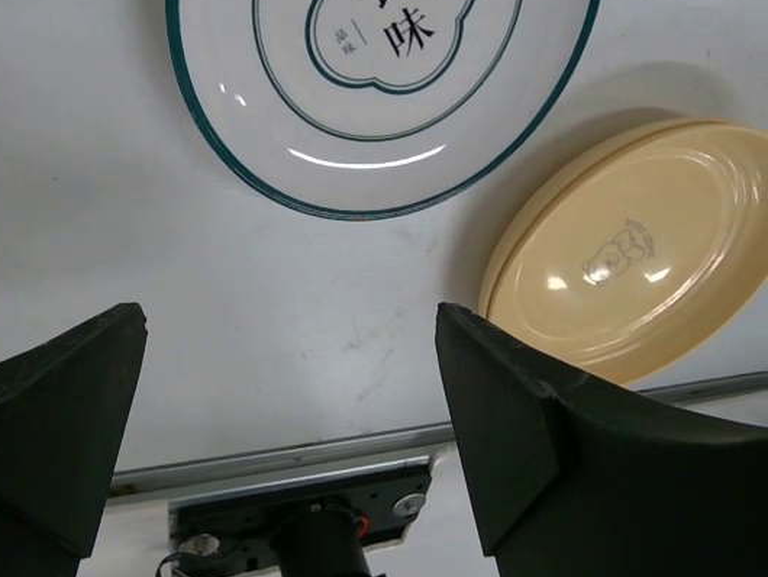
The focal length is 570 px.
Straight-line range from the fingertips to the white plate near column 370, row 48: 14 centimetres.
